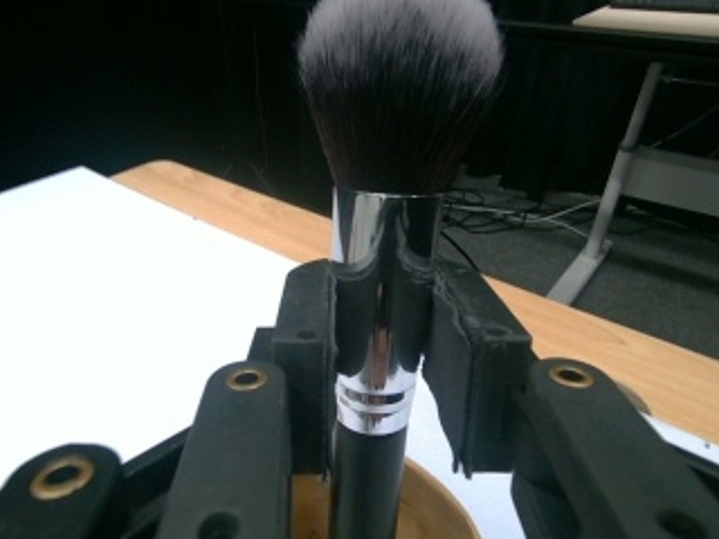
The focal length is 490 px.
Operator: How far is the spot at pixel (255, 169) located from the spot at pixel (243, 515)? (in centimetres) Tell me briefly.
Robot: Going straight from the spot at pixel (255, 169) to the spot at pixel (243, 515) covers 149 centimetres.
Operator: How far is the spot at pixel (147, 149) located from the spot at pixel (272, 286)? (in centimetres) Tell me briefly.
Robot: Going straight from the spot at pixel (147, 149) to the spot at pixel (272, 286) covers 93 centimetres.
Operator: How far is the spot at pixel (688, 344) located from the spot at pixel (666, 142)? (in centimetres) Tell me briefly.
Robot: Going straight from the spot at pixel (688, 344) to the spot at pixel (666, 142) covers 62 centimetres.
